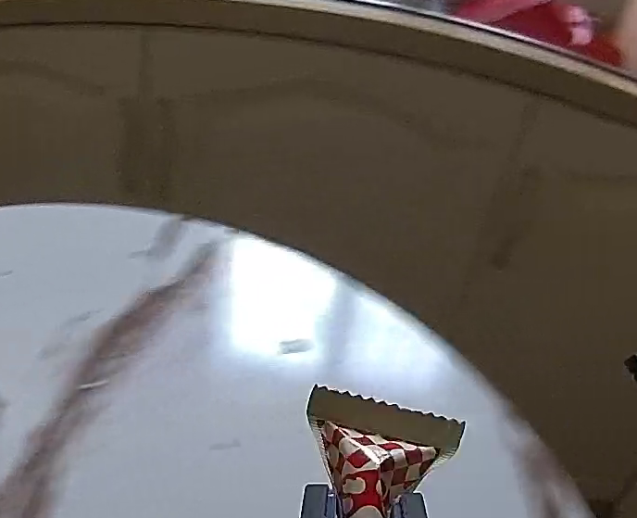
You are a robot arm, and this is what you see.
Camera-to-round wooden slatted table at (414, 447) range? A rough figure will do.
No round wooden slatted table in view.

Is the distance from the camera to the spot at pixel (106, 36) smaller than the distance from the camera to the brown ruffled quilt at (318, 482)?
No brown ruffled quilt in this image.

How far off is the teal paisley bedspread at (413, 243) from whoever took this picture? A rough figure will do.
Not in view.

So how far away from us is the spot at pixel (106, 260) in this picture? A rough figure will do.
35 cm.

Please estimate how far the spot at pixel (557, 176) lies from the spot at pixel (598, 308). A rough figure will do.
20 cm.

